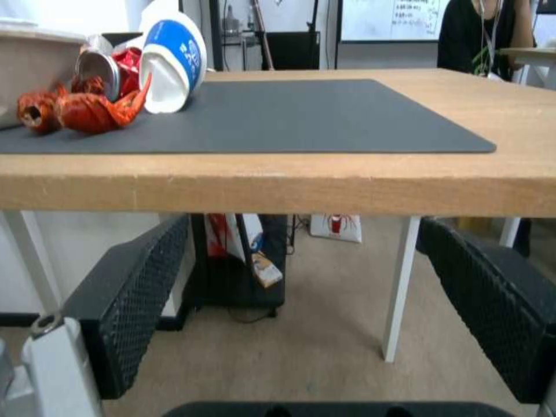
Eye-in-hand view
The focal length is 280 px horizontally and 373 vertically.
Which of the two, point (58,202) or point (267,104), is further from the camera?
Point (267,104) is the more distant one.

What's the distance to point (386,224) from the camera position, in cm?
Looks like 169.7 cm.

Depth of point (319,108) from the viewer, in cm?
Its depth is about 31.0 cm.

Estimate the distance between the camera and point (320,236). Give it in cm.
Depth: 160.0 cm.

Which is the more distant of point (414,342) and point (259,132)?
I think point (414,342).

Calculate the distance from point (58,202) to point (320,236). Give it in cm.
Roughly 146.8 cm in a straight line.

